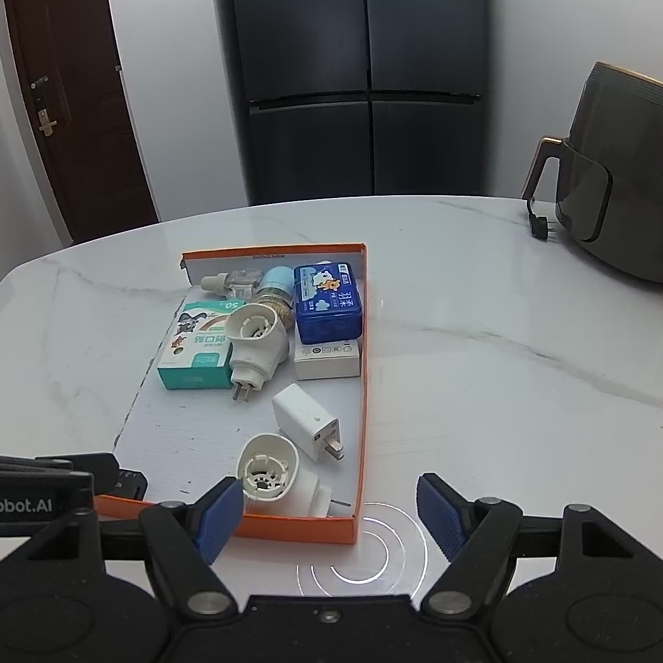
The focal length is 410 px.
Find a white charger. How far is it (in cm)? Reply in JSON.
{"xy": [300, 417], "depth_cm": 30.5}
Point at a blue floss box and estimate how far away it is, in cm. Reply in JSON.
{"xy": [328, 299], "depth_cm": 36.8}
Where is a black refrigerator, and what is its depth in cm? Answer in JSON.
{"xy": [355, 95], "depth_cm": 113.4}
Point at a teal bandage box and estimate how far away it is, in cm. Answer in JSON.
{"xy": [196, 354], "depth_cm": 37.3}
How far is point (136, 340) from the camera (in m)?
0.449
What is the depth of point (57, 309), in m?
0.524
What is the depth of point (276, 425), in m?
0.350
